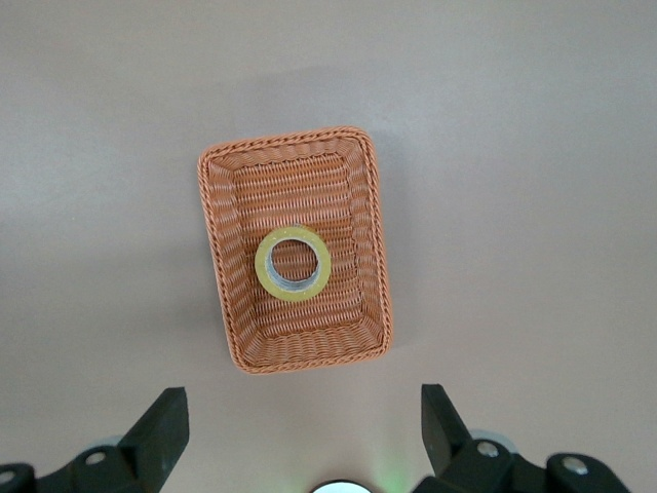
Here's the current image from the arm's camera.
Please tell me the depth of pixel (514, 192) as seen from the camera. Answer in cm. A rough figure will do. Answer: 61 cm
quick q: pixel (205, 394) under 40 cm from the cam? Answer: No
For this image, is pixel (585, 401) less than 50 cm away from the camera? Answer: No
